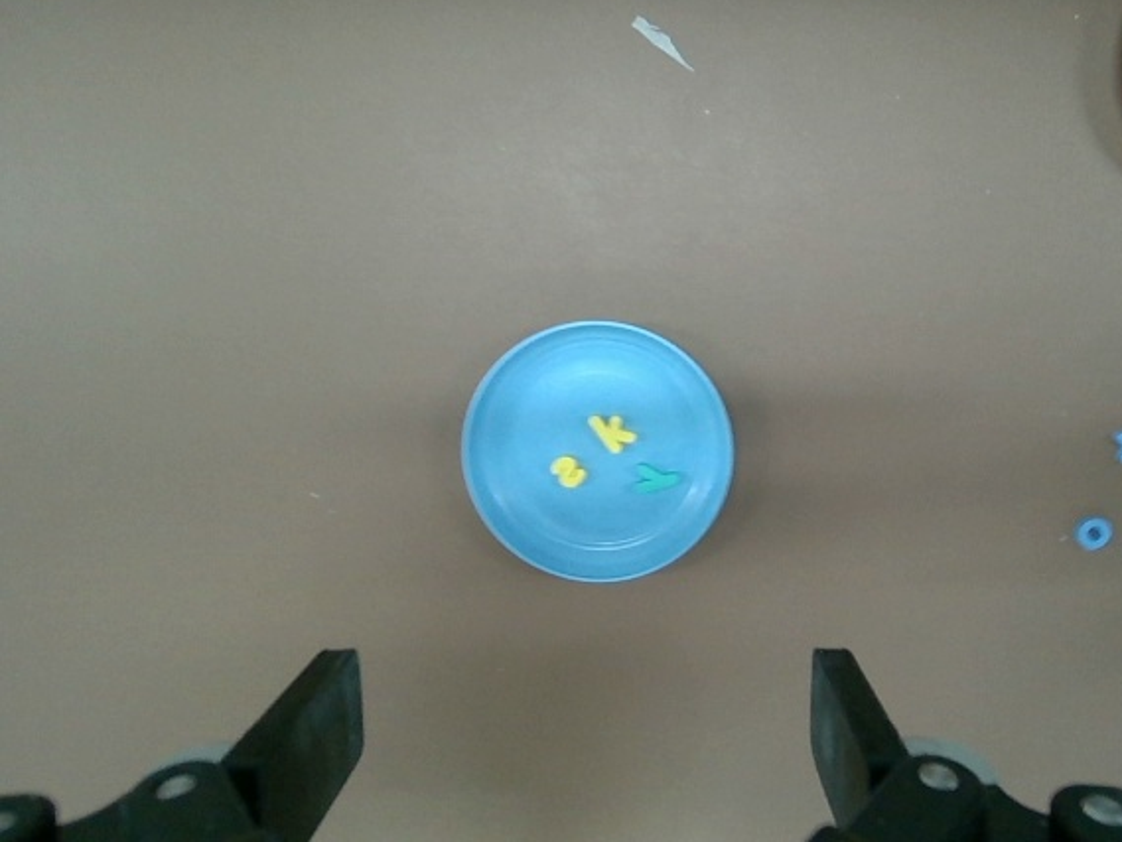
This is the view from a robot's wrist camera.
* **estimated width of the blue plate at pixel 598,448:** 198 millimeters
